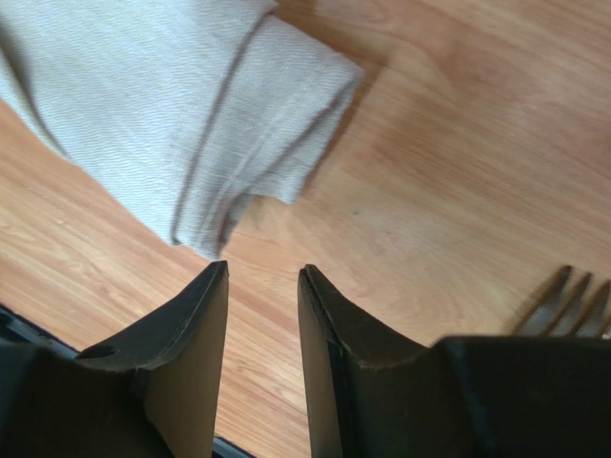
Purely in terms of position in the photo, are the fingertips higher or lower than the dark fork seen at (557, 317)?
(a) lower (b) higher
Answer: (b)
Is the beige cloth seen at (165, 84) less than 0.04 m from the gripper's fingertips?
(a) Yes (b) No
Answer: (b)
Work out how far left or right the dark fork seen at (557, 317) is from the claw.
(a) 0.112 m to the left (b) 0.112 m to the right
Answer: (b)
